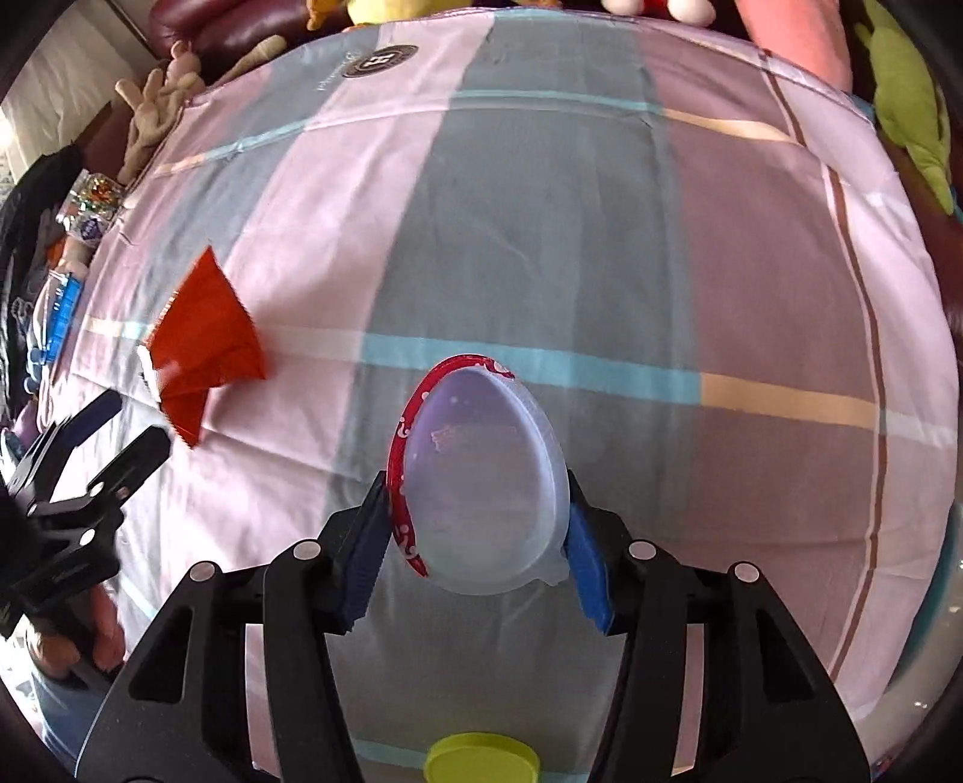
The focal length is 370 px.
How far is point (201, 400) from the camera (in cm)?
17.2
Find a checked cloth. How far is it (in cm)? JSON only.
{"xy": [603, 209], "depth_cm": 17.2}
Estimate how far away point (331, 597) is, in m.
0.062
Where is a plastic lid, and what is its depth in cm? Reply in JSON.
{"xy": [483, 476], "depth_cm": 10.4}
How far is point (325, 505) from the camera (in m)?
0.156
